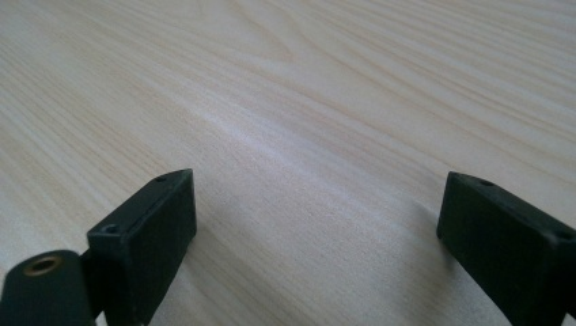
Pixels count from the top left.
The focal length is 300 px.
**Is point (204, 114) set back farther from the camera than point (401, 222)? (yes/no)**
Yes

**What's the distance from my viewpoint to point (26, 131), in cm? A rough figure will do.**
12 centimeters

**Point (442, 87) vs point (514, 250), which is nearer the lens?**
Point (514, 250)

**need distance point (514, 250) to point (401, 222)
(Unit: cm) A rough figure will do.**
4 centimeters

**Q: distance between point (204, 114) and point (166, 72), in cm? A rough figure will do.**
3 centimeters

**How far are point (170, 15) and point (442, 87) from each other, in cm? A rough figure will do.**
14 centimeters

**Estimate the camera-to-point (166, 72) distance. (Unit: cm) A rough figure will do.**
14 centimeters

